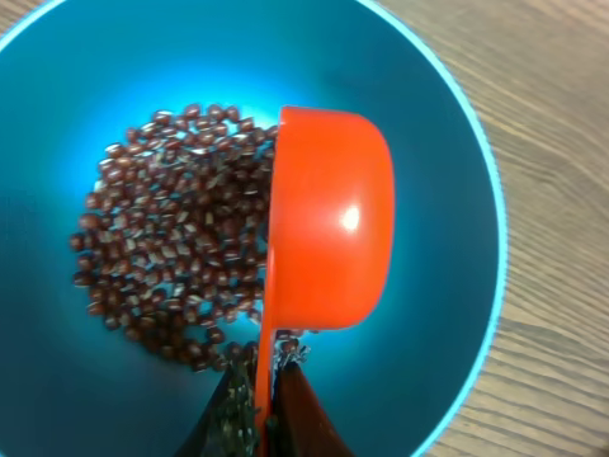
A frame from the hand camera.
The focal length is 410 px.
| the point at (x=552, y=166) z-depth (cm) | 26.5 |
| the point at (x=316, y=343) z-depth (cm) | 18.1 |
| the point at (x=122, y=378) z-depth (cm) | 14.9 |
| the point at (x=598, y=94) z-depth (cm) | 27.5 |
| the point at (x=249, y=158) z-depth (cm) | 17.2 |
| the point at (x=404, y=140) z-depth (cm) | 15.4 |
